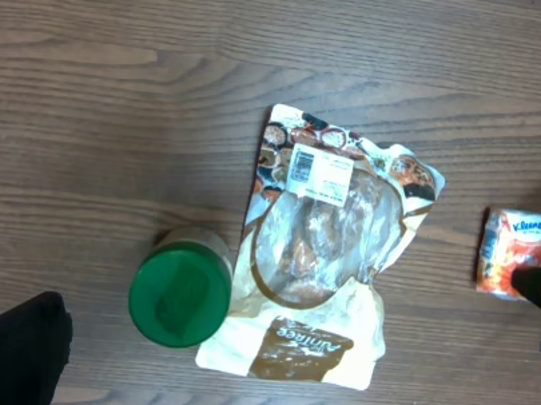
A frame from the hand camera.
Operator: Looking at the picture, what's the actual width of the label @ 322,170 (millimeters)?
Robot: 48 millimeters
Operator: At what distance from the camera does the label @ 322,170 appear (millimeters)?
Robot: 340 millimeters
